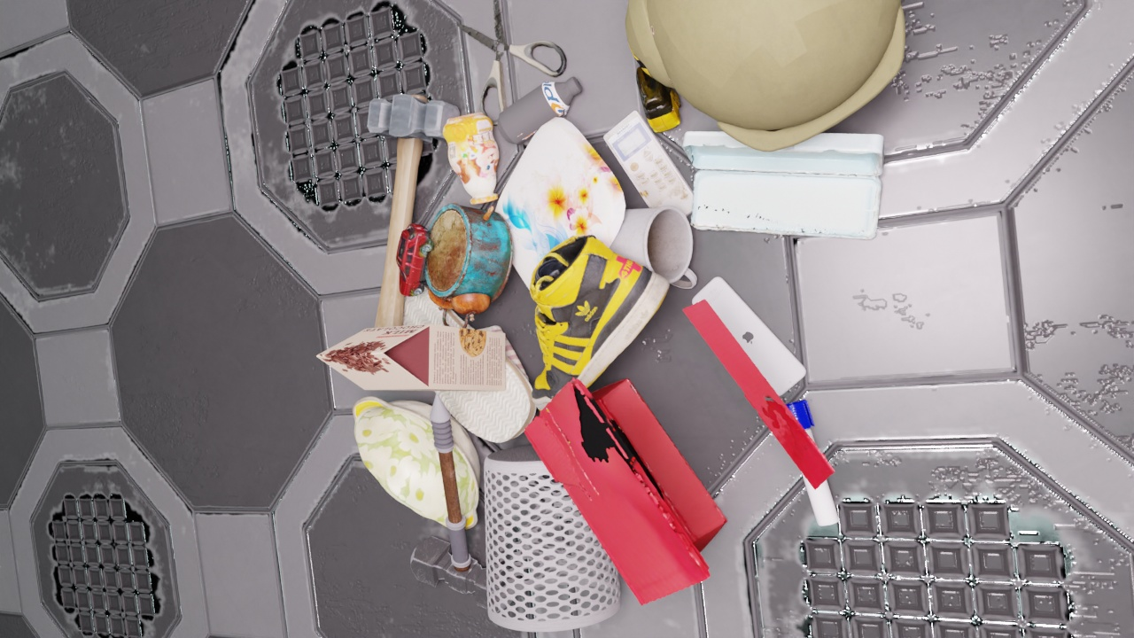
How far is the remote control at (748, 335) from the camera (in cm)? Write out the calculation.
Edge pixels: (703, 286), (795, 384)
True size across the view ≈ 14.9 cm
Size in the image = √((795 − 703)² + (384 − 286)²) = 134 px
Focal length ≈ 810 px
Depth = focal length × true size / size in the image = 810 × 14.9 / 134 = 90.1 cm
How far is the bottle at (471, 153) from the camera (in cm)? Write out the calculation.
Edge pixels: (464, 115), (484, 203)
True size across the view ≈ 11.3 cm
Size in the image = √((484 − 464)² + (203 − 115)²) = 90 px
Depth = focal length × true size / size in the image = 810 × 11.3 / 90 = 101.7 cm
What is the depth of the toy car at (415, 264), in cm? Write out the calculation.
Edge pixels: (419, 224), (404, 295)
True size across the view ≈ 9.0 cm
Size in the image = √((419 − 404)² + (295 − 224)²) = 73 px
Depth = focal length × true size / size in the image = 810 × 9.0 / 73 = 99.9 cm
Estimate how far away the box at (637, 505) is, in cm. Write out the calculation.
Edge pixels: (565, 384), (702, 582)
True size across the view ≈ 23.5 cm
Size in the image = √((702 − 565)² + (582 − 384)²) = 241 px
Depth = focal length × true size / size in the image = 810 × 23.5 / 241 = 79.0 cm
